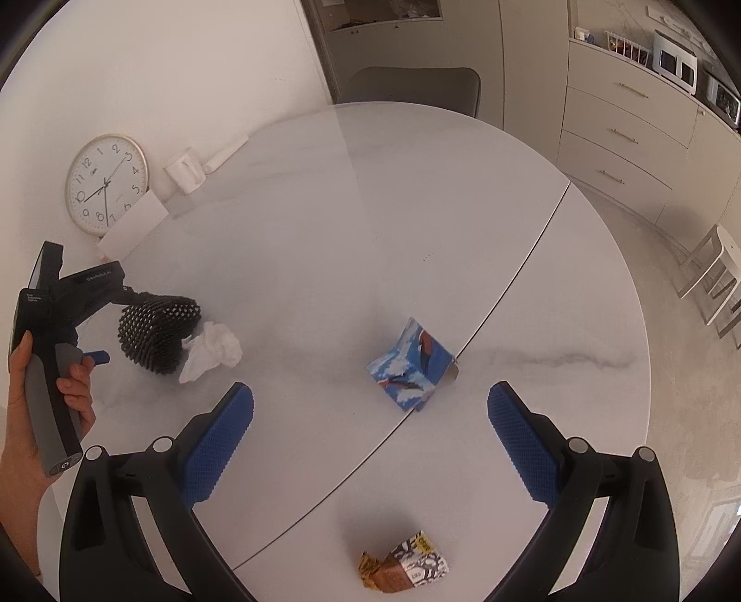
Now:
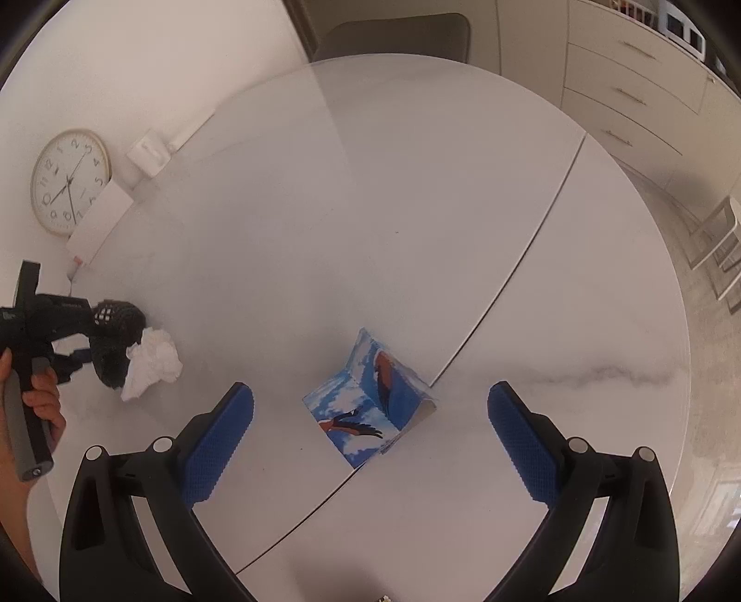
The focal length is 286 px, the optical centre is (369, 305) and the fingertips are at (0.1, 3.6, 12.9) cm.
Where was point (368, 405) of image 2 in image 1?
[412, 370]
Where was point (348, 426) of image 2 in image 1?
[400, 383]
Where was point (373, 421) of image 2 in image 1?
[416, 380]
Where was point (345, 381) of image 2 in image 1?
[395, 355]
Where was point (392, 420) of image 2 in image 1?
[429, 378]
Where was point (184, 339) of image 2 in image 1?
[242, 332]
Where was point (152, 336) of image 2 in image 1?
[213, 329]
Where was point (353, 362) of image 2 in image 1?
[401, 341]
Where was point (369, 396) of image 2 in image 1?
[413, 364]
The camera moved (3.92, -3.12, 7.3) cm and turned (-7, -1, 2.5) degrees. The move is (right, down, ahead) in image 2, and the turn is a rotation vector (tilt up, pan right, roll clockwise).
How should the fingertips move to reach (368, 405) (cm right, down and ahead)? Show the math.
Match in image 1: (412, 370)
Lens distortion: small
Without the rotation = (412, 370) rotated by (7, 1, -2.5) degrees = (418, 332)
Parallax in y = 332 − 405 = -73 px
Pixels from centre = 332 − 305 = 27 px
Depth = (focal length × move down − pixels from centre × move ahead) ÷ parallax = (286 × (-3.12) − 27 × 7.3) ÷ (-73) = (-892.32 − 197.1) ÷ (-73) = -1089.42 ÷ (-73) = 14.9 cm
Right of the camera ≈ -0.1 cm
Down from the camera ≈ 5.4 cm
Offset = (right, down, depth) − fingertips = (-0.1, 5.4, 14.9) − (0.1, 3.6, 12.9) = (-0.2, 1.8, 2.0) cm
Would the fingertips close on that exact spot? no
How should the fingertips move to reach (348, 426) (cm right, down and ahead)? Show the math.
Match in image 1: (400, 383)
Lens distortion: small
Without the rotation = (400, 383) rotated by (7, 1, -2.5) degrees = (407, 345)
Parallax in y = 345 − 426 = -81 px
Pixels from centre = 345 − 305 = 40 px
Depth = (focal length × move down − pixels from centre × move ahead) ÷ parallax = (286 × (-3.12) − 40 × 7.3) ÷ (-81) = (-892.32 − 292) ÷ (-81) = -1184.32 ÷ (-81) = 14.6 cm
Right of the camera ≈ -1.2 cm
Down from the camera ≈ 6.6 cm
Offset = (right, down, depth) − fingertips = (-1.2, 6.6, 14.6) − (0.1, 3.6, 12.9) = (-1.3, 3.0, 1.7) cm
Would the fingertips close on that exact spot? no
